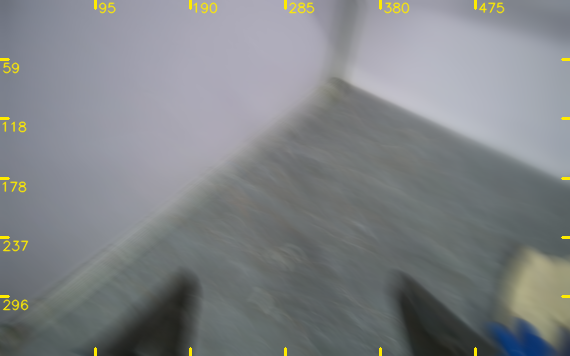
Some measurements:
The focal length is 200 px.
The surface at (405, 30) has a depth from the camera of 16.3 inches.
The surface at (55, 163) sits 7.8 inches from the camera.
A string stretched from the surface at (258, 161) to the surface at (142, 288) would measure 8.9 inches.
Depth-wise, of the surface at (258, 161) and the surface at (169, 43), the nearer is the surface at (169, 43).
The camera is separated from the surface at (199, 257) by 10.2 inches.
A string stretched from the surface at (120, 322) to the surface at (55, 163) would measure 6.6 inches.
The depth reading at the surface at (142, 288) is 9.3 inches.
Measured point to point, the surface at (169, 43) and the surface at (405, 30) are 17.4 inches apart.
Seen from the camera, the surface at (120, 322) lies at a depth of 8.5 inches.
